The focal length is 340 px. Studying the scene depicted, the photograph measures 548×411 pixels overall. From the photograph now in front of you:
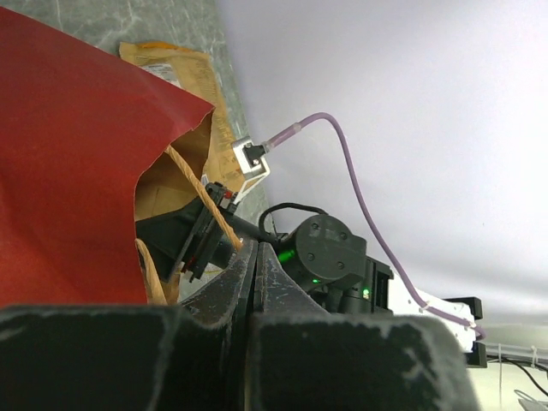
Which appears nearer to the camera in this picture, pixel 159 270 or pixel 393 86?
pixel 159 270

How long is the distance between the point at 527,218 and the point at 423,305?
0.44 m

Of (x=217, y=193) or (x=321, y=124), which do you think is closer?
(x=217, y=193)

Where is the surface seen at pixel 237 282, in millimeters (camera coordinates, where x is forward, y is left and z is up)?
(96, 10, -22)

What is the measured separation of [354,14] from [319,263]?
0.59 meters

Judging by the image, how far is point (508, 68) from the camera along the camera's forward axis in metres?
0.59

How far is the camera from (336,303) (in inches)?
13.17

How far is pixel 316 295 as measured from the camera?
336 mm

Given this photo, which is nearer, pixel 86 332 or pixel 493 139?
pixel 86 332

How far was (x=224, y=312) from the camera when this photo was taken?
0.07 m

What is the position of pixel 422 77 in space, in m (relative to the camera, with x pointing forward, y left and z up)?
(0.651, -0.293, 0.255)

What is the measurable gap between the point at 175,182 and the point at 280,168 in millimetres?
504

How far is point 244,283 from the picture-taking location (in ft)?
0.32

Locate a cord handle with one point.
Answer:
(206, 198)

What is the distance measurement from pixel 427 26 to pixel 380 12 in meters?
0.09

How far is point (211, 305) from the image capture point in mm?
80

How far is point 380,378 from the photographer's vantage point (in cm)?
3.0

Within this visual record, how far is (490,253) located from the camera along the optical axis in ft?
2.39
